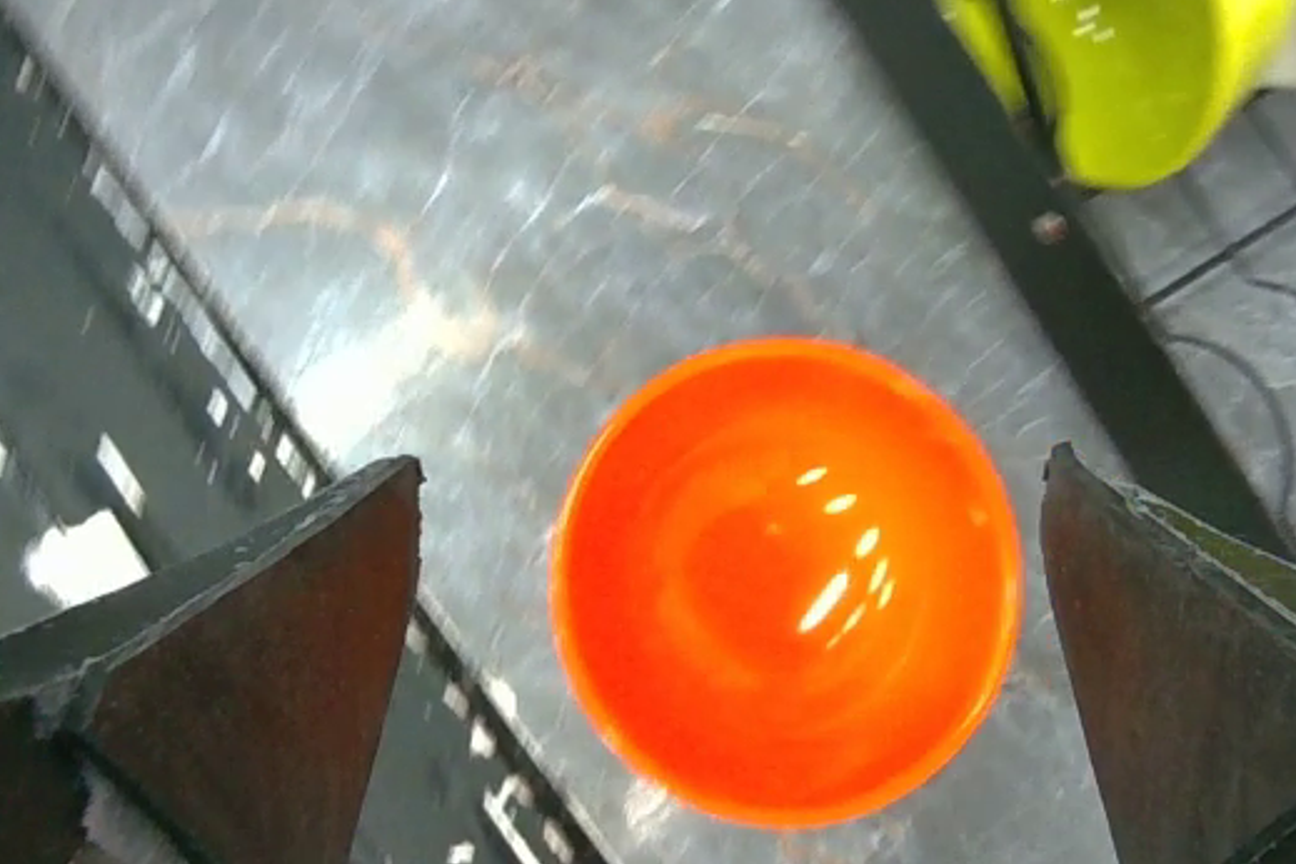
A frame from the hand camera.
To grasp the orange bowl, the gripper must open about 4 inches.
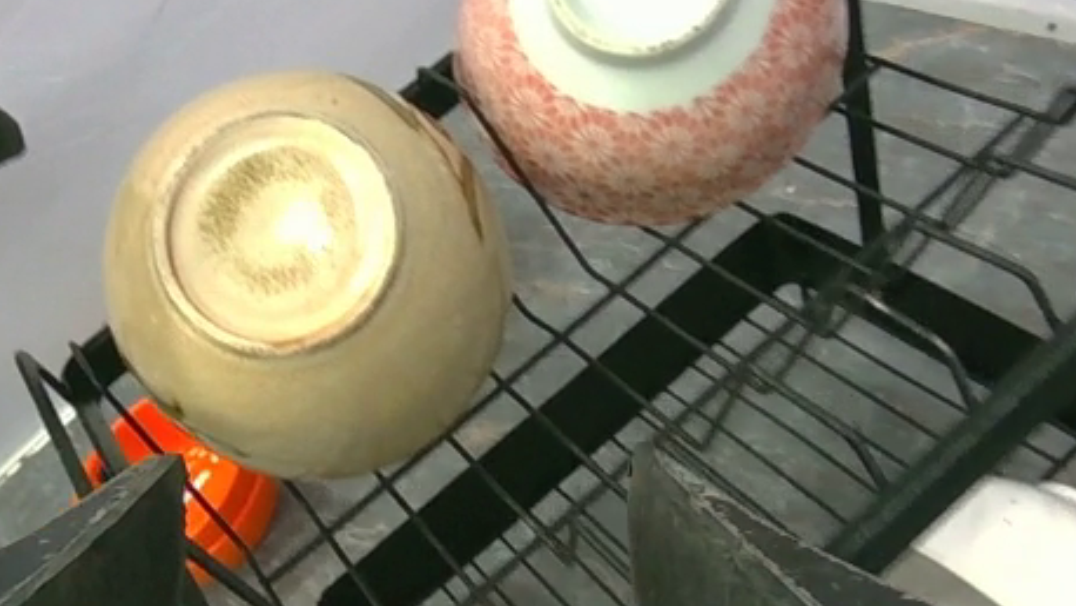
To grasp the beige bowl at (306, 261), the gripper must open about 4 inches.
